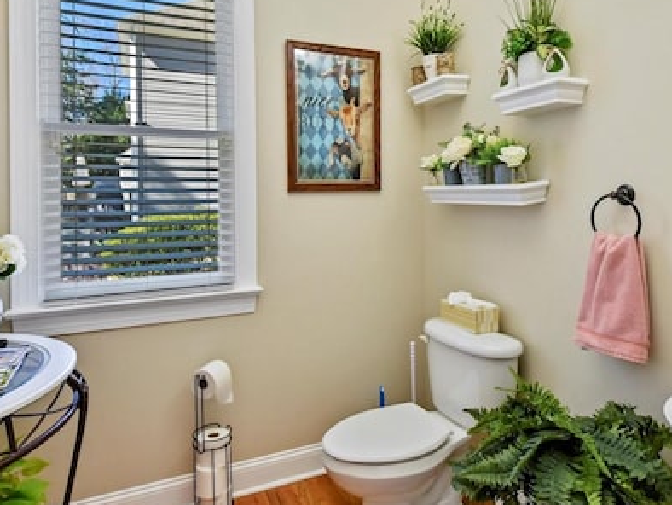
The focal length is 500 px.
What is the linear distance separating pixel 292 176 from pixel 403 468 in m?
1.22

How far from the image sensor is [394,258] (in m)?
2.48

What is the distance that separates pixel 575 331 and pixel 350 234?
41.9 inches

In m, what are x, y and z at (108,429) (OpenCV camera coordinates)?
(-0.86, 0.66, 2.04)

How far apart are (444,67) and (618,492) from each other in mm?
1668

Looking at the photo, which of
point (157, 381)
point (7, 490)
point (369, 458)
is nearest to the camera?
point (7, 490)

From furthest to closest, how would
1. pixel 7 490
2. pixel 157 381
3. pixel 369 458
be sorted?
pixel 157 381 > pixel 369 458 > pixel 7 490

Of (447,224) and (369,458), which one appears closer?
(369,458)

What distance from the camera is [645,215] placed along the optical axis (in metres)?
1.47

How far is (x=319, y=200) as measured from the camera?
229cm

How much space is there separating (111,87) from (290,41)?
0.77 metres

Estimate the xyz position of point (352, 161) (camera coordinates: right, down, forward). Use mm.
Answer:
(79, -438, 2332)

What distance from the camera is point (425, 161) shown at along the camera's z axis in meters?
2.13

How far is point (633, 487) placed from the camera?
1.21 metres

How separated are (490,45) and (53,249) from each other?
1882 millimetres

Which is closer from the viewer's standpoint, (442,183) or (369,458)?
(369,458)

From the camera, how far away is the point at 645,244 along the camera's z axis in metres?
1.48

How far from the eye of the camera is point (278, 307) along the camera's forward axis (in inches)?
89.1

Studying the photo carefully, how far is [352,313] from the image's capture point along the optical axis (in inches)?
94.9

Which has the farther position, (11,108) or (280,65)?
(280,65)

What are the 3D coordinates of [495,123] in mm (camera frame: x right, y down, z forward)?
(652, -529, 1977)

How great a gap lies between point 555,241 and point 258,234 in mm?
1195

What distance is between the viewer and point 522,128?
1.87 meters
